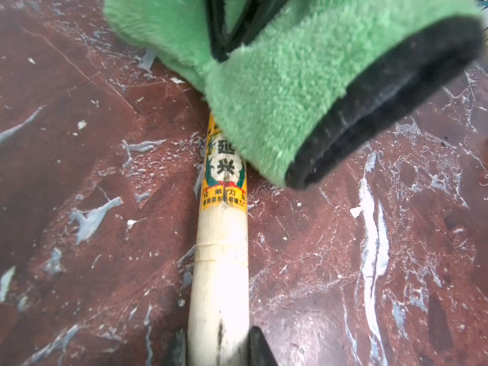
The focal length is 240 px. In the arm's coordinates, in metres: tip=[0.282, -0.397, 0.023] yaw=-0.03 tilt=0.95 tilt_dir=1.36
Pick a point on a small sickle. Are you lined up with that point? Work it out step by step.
Small sickle: pixel (218, 269)
Going straight down, the gripper lands at: (217, 336)
Error right in the image ≈ -0.003 m
Error up in the image ≈ 0.022 m
Image right, in the arm's axes = (cos(yaw), sin(yaw)) = (cos(-0.03), sin(-0.03)) = (1.000, -0.030)
Image up, in the arm's axes = (-sin(yaw), cos(yaw)) = (0.030, 1.000)
Move = error right × image right + error up × image up = -0.003 × (1.000, -0.030) + 0.022 × (0.030, 1.000) = (-0.002, 0.022) m
New position = tip + move = (0.282, -0.397) + (-0.002, 0.022) = (0.280, -0.375) m
Distance to move = √((-0.002)² + 0.022²) = 0.022 m
Lined up (within 0.02 m)? 0.022 ≥ 0.02, so no
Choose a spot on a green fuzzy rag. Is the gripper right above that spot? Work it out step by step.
Green fuzzy rag: pixel (301, 100)
Going straight down, the gripper lands at: (217, 336)
Error right in the image ≈ 0.019 m
Error up in the image ≈ 0.072 m
Image right, in the arm's axes = (cos(yaw), sin(yaw)) = (cos(-0.03), sin(-0.03)) = (1.000, -0.030)
Image up, in the arm's axes = (-sin(yaw), cos(yaw)) = (0.030, 1.000)
Move = error right × image right + error up × image up = 0.019 × (1.000, -0.030) + 0.072 × (0.030, 1.000) = (0.021, 0.071) m
New position = tip + move = (0.282, -0.397) + (0.021, 0.071) = (0.303, -0.326) m
Distance to move = √(0.021² + 0.071²) = 0.074 m
Lined up (within 0.02 m)? 0.074 ≥ 0.02, so no
